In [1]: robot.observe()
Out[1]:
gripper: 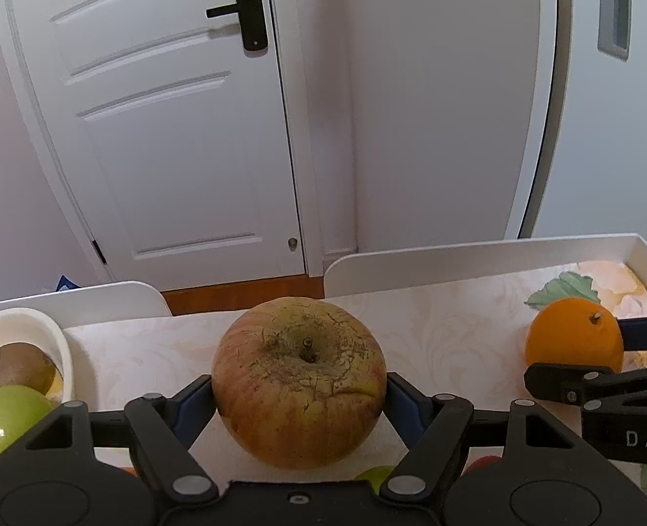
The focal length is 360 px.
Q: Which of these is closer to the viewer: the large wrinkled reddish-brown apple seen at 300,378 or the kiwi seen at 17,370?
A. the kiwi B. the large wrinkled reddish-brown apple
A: B
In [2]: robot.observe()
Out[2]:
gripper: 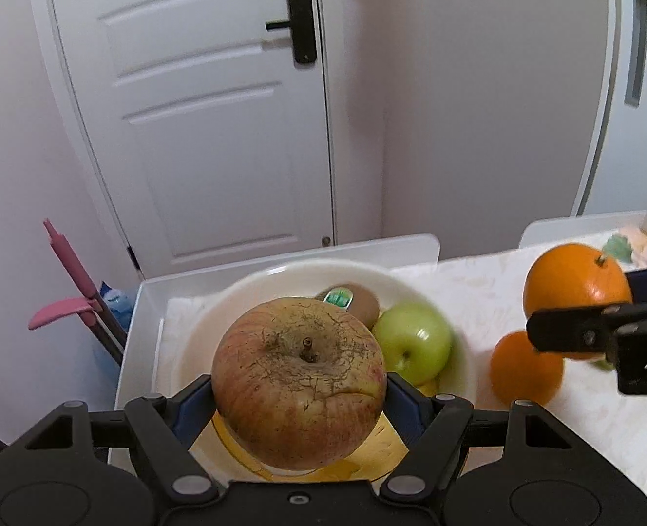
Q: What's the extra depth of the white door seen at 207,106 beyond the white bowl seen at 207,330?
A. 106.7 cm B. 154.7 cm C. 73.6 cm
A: C
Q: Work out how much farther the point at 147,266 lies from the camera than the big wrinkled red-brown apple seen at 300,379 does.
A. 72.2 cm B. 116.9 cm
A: B
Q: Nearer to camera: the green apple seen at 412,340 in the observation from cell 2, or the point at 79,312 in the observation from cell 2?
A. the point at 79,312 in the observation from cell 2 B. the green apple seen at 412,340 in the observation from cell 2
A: B
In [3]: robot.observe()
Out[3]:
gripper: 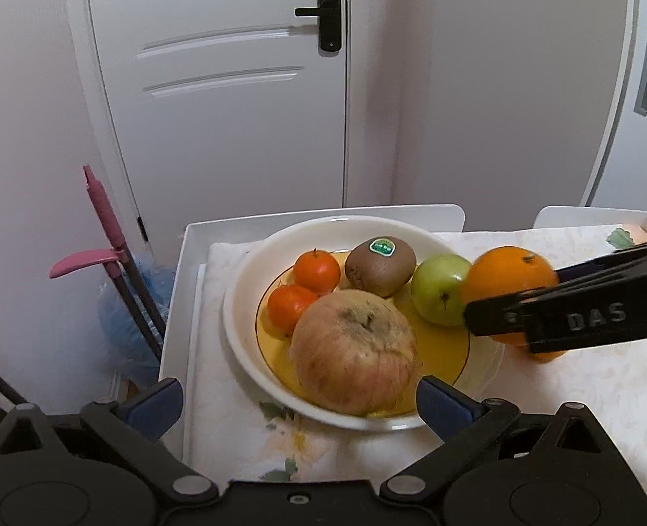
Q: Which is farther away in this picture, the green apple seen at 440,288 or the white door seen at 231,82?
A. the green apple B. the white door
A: B
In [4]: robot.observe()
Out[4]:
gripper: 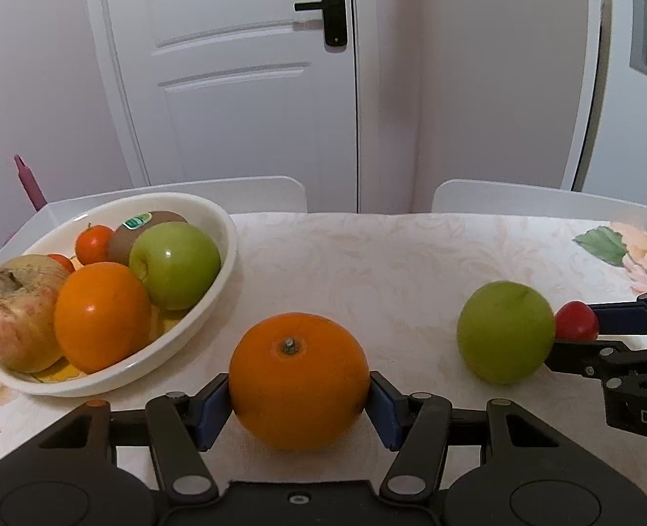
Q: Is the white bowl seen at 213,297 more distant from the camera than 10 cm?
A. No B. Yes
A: B
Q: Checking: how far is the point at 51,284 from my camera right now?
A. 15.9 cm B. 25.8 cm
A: A
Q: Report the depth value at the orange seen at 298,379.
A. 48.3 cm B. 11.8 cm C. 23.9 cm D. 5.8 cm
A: B
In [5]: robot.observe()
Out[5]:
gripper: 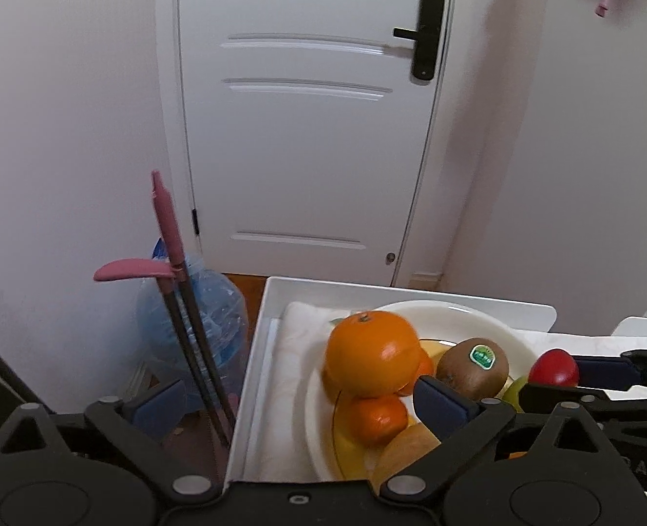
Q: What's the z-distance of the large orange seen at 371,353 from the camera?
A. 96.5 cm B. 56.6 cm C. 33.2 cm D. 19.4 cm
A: D
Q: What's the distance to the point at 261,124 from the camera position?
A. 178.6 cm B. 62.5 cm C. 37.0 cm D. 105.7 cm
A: D
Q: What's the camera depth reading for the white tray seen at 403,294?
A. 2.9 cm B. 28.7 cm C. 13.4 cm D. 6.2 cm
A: B
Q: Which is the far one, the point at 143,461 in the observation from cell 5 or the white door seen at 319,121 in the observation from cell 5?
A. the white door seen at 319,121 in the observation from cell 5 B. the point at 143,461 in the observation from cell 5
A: A
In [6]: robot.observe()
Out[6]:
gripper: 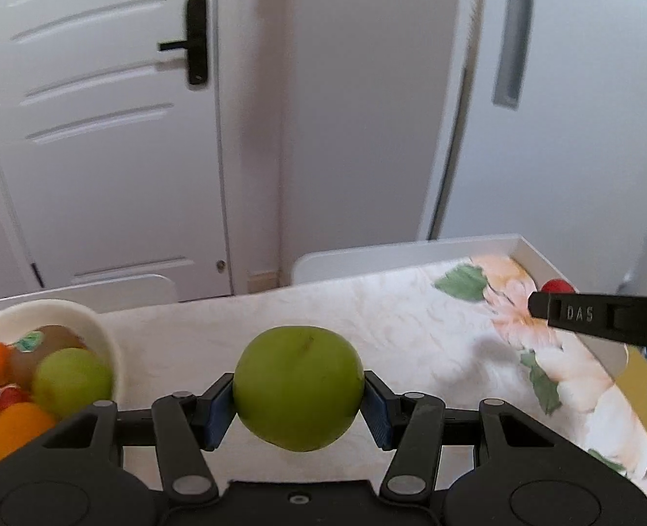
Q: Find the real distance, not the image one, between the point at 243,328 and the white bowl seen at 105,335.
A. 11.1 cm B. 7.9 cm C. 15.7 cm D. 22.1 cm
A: A
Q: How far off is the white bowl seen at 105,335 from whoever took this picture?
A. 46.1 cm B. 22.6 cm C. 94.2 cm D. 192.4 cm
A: B
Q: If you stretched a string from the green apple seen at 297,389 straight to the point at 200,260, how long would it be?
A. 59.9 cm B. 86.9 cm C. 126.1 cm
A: C
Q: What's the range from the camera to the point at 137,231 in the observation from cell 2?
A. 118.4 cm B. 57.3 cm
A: A
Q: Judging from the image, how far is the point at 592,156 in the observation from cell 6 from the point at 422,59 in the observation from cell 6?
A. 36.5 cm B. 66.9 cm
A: A
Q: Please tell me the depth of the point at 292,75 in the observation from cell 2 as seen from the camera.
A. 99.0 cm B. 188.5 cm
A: A
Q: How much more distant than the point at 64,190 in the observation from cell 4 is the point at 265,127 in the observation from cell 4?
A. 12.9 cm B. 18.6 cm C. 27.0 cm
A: C
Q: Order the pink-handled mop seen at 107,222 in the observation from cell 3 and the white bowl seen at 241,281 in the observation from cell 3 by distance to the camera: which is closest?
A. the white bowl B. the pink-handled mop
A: A
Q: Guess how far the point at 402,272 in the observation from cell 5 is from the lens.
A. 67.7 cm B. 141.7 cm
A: B
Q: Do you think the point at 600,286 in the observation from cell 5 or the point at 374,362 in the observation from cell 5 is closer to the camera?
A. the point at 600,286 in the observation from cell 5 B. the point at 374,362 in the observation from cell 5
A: B
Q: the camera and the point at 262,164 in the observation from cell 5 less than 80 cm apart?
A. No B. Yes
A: A
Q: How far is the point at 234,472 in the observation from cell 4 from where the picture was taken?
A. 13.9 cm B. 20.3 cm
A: A
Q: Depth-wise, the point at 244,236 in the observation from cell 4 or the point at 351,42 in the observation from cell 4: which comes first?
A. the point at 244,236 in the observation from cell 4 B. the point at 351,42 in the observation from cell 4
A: A
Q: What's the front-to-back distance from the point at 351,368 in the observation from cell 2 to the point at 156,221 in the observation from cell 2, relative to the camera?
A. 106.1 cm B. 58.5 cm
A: A
